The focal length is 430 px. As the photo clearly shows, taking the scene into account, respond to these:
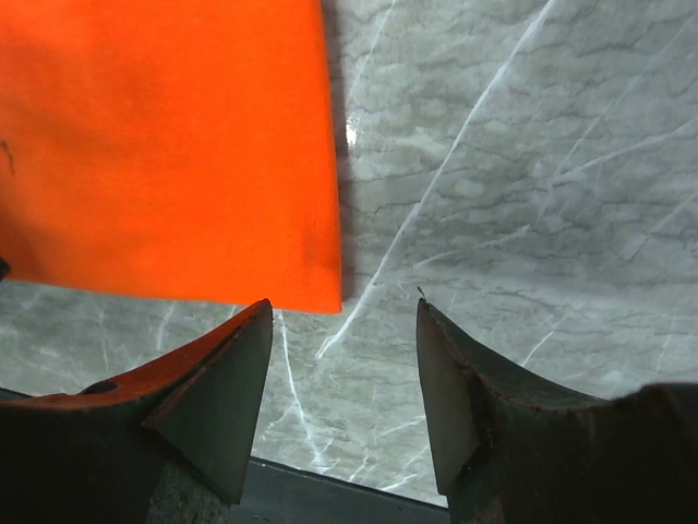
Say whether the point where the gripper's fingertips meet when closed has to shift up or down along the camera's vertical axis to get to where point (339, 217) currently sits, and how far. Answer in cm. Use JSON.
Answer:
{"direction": "up", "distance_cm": 3.5}

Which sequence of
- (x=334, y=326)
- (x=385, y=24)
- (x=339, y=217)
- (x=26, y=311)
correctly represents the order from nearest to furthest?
(x=385, y=24)
(x=339, y=217)
(x=334, y=326)
(x=26, y=311)

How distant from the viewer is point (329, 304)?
0.604 ft

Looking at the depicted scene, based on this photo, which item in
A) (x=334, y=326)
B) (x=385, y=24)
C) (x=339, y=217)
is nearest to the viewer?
(x=385, y=24)

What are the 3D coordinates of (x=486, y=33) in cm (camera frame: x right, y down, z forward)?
(3.9, -6.8, 12.8)

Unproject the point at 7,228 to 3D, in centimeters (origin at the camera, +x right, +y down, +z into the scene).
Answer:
(-16.5, -1.5, 19.9)

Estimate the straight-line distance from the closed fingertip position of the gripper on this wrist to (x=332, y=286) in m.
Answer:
0.03

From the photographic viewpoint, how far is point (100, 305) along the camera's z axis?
0.24 m

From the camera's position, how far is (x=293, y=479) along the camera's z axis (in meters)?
0.28

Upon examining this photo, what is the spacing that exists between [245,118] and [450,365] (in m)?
0.11

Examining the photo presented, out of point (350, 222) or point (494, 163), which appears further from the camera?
point (350, 222)

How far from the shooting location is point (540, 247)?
160 mm

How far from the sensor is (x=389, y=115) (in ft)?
0.48

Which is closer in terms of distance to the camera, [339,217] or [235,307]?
[339,217]

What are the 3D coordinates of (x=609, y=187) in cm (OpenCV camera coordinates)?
(8.5, -2.4, 14.3)

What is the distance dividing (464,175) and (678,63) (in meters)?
0.07

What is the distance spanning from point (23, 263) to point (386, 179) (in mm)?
188

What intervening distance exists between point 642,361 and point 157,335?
9.36 inches

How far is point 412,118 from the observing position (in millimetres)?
146

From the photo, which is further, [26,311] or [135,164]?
[26,311]

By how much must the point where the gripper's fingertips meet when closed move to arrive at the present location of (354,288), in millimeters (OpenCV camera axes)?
(4, -6, 40)

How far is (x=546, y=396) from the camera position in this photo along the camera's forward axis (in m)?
0.07

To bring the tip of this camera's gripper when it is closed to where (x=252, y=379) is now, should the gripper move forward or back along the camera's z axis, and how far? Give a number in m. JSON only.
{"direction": "back", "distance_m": 0.025}

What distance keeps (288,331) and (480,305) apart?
0.307 ft

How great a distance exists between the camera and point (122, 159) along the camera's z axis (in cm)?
16.7

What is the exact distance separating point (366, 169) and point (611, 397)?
0.483ft

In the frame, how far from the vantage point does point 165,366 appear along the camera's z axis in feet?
0.30
